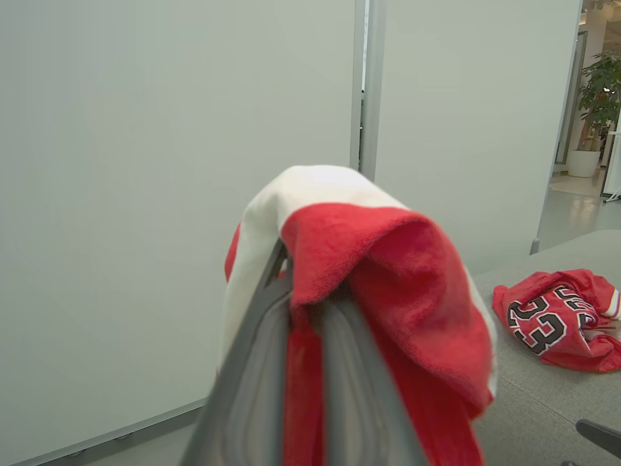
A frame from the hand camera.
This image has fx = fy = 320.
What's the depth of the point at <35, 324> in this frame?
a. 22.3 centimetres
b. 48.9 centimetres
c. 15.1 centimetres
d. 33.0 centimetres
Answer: b
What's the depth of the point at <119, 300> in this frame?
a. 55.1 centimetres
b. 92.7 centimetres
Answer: a
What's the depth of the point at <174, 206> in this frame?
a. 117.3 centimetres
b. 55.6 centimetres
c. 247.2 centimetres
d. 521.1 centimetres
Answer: b
